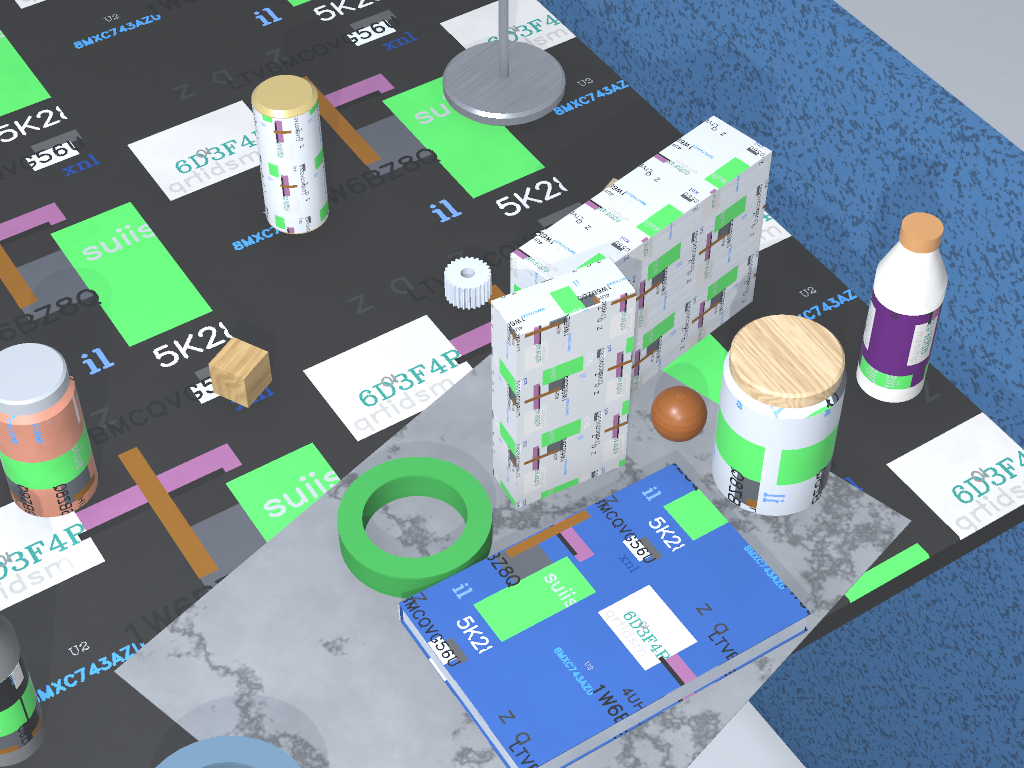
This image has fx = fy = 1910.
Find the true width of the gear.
~0.04 m.
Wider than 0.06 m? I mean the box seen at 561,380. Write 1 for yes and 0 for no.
1
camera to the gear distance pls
~1.54 m.
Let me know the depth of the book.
~1.32 m.
